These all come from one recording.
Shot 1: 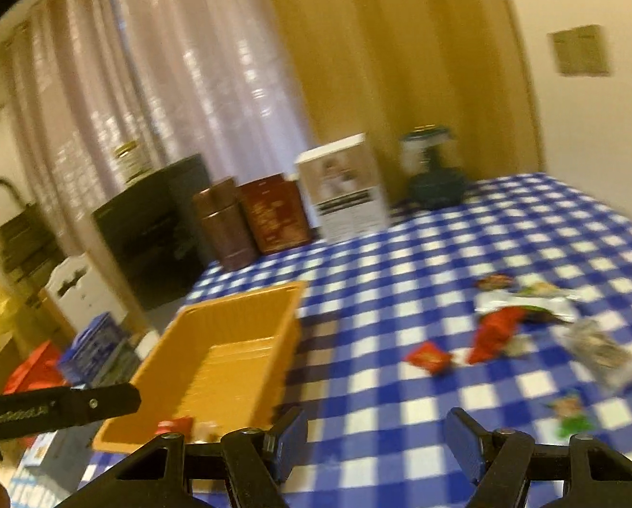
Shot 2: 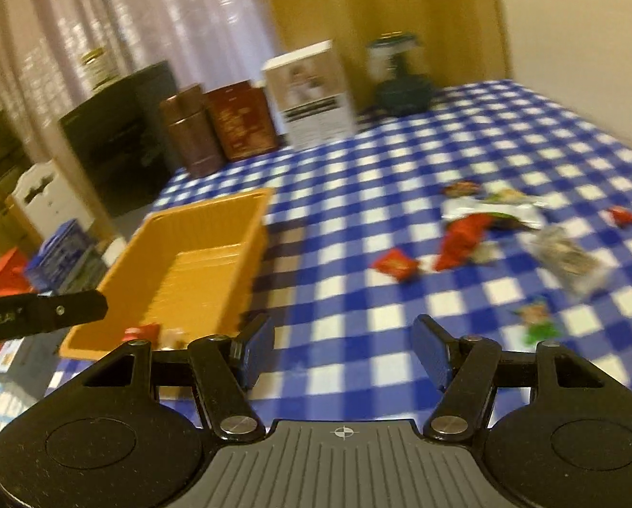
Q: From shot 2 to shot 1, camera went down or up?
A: Up
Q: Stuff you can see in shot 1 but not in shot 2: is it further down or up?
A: Up
